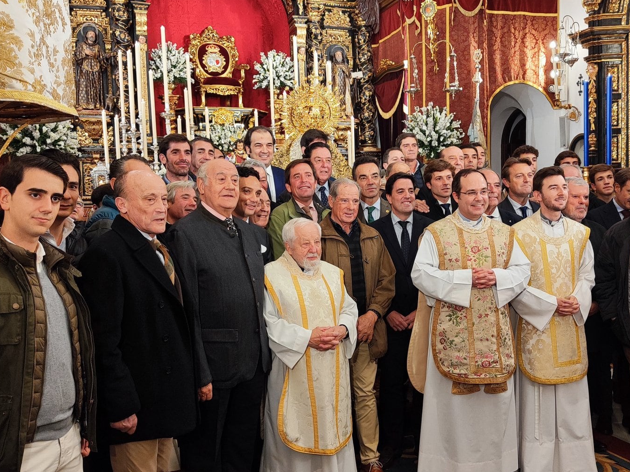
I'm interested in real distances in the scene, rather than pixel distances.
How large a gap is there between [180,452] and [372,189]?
2228 mm

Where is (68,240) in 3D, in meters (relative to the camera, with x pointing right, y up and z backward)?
(-1.48, -0.03, -3.93)

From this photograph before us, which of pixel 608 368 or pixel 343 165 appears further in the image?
pixel 343 165

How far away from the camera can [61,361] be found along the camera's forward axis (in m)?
2.27

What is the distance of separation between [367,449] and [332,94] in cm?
627

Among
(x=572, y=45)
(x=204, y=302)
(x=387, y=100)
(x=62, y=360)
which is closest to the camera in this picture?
(x=62, y=360)

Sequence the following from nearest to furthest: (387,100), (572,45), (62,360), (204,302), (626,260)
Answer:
1. (62,360)
2. (204,302)
3. (626,260)
4. (572,45)
5. (387,100)

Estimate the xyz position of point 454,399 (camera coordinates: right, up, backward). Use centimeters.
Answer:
(83, -97, -369)

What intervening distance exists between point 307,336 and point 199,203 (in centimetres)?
90

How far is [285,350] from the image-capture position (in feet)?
11.1

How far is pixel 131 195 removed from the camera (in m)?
2.74

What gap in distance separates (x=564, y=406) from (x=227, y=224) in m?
2.33

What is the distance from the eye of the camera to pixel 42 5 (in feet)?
7.45

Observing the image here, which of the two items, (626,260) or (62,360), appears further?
(626,260)

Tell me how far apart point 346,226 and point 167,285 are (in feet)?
5.09

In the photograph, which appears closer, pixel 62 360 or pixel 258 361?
pixel 62 360

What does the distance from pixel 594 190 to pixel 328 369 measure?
11.3 feet

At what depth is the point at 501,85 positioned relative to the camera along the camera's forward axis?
9615mm

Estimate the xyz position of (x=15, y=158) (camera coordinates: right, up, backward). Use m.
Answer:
(-0.99, 0.26, -2.17)

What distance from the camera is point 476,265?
145 inches

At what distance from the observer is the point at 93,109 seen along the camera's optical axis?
9.67 metres

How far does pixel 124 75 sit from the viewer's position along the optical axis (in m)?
10.0

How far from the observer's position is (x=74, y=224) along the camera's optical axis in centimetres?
424
